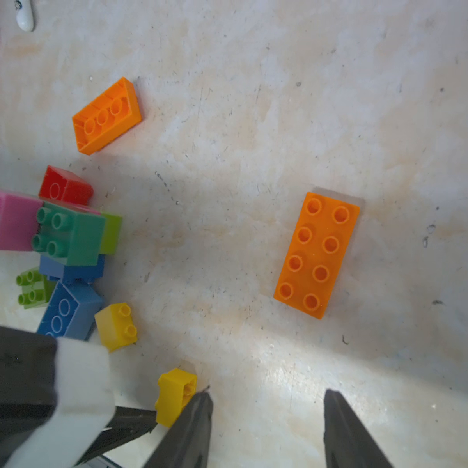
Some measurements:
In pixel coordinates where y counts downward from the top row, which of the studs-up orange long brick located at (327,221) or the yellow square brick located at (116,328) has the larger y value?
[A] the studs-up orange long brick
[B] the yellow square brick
[B]
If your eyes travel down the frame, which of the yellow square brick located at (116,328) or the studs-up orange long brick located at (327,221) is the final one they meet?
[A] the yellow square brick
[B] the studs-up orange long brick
[A]
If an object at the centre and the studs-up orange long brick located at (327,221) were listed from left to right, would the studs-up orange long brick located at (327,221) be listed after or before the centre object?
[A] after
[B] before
[A]
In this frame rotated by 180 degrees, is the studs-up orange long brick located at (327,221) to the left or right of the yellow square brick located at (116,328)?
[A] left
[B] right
[A]
